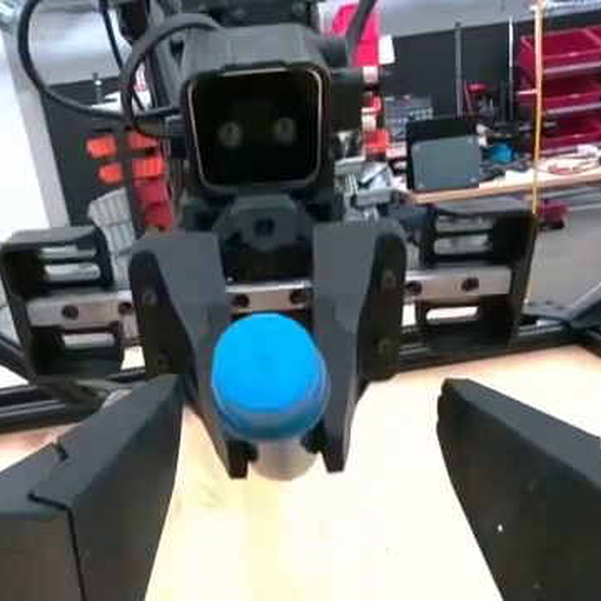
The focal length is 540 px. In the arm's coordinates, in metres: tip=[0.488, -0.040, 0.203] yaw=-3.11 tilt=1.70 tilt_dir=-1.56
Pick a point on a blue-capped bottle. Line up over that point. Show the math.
Blue-capped bottle: at (291, 399)
Where the gripper would land: (313, 451)
Error right in the picture ≈ -0.004 m
Error up in the picture ≈ -0.023 m (measured parallel to the ground, though from here the point appears above the landing spot)
Picture right, in the arm's axes = (cos(yaw), sin(yaw)) = (cos(-3.11), sin(-3.11)) = (-1.000, -0.032)
Picture up, in the arm's axes = (-sin(yaw), cos(yaw)) = (0.032, -1.000)
Move = error right × picture right + error up × picture up = -0.004 × (-1.000, -0.032) + (-0.023) × (0.032, -1.000) = (0.003, 0.023) m
Target = tip + move = (0.488, -0.040) + (0.003, 0.023) = (0.491, -0.017) m
Length of the move = √(0.003² + 0.023²) = 0.023 m
Lined up already (within 0.02 m)? 0.023 ≥ 0.02, so no
